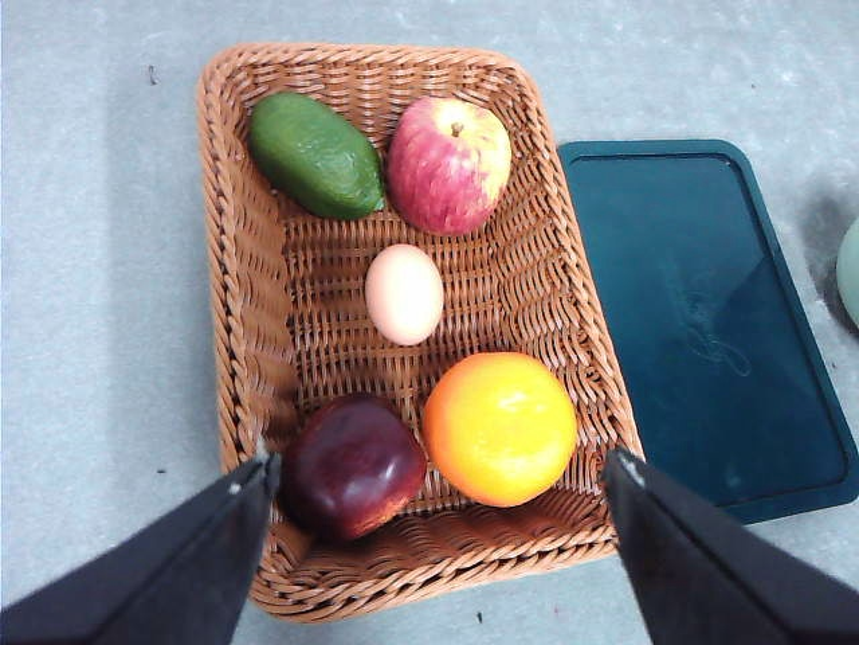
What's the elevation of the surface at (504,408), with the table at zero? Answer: 2.8 inches
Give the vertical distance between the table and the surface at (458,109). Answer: 2.9 inches
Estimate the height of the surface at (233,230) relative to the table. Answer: 2.5 inches
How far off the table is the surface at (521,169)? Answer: 1.8 inches
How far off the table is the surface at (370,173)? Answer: 2.0 inches
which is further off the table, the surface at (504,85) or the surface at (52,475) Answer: the surface at (504,85)
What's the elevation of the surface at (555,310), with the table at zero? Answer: 1.8 inches
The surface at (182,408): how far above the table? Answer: 0.0 inches
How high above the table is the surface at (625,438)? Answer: 2.6 inches
